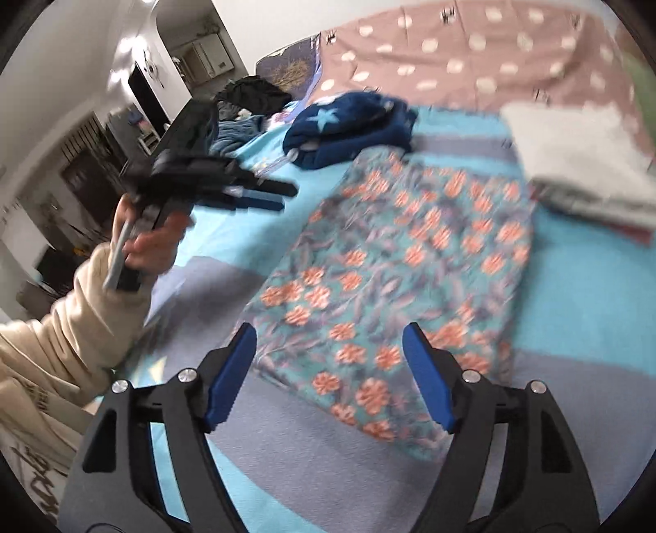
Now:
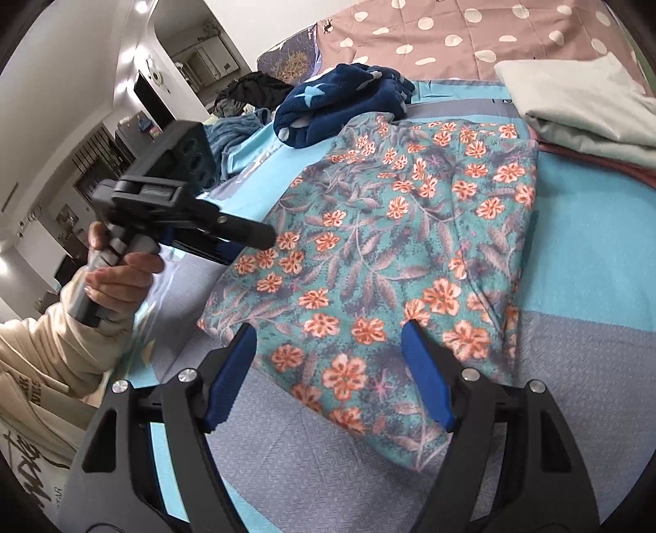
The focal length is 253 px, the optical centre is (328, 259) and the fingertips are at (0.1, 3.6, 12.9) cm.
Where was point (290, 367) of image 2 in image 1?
[329, 391]
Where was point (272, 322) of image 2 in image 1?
[307, 352]
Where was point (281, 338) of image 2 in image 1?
[318, 366]
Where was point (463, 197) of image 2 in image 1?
[471, 251]
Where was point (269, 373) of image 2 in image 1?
[311, 396]
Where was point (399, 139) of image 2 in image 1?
[413, 183]
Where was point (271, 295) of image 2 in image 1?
[300, 327]
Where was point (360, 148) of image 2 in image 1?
[372, 184]
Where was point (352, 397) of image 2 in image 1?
[381, 412]
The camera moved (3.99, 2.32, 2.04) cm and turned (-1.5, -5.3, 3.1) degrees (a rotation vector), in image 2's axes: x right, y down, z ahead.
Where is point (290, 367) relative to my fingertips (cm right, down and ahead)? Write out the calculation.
In image 1: (329, 391)
Lens distortion: large, but it has little effect on this depth
Corrected for the turn = (329, 391) rotated by (1.5, 5.3, -3.1) degrees = (359, 383)
Disparity in x = 359 - 290 = 69 px
Pixels from centre = 359 - 328 = 31 px
Depth = (focal length · move right - pixels from centre · move ahead) / disparity = (253 · 3.99 - 31 · 2.04) / 69 = (1009.47 - 63.24) / 69 = 946.23 / 69 = 13.7 cm
Right of the camera ≈ -2.3 cm
Down from the camera ≈ 6.3 cm
From the fingertips = (right, down, depth) - fingertips = (-2.3, 6.3, 13.7) - (0.1, 3.6, 12.9) = (-2.4, 2.7, 0.8) cm
Between the fingers? no
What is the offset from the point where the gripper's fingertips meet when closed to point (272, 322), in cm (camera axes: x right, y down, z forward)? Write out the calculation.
In image 1: (307, 352)
Lens distortion: small
Corrected for the turn = (307, 352) rotated by (1.5, 5.3, -3.1) degrees = (335, 345)
Disparity in x = 335 - 272 = 63 px
Pixels from centre = 335 - 328 = 7 px
Depth = (focal length · move right - pixels from centre · move ahead) / disparity = (253 · 3.99 - 7 · 2.04) / 63 = (1009.47 - 14.28) / 63 = 995.19 / 63 = 15.8 cm
Right of the camera ≈ -3.7 cm
Down from the camera ≈ 4.1 cm
From the fingertips = (right, down, depth) - fingertips = (-3.7, 4.1, 15.8) - (0.1, 3.6, 12.9) = (-3.8, 0.5, 2.9) cm
Between the fingers? no
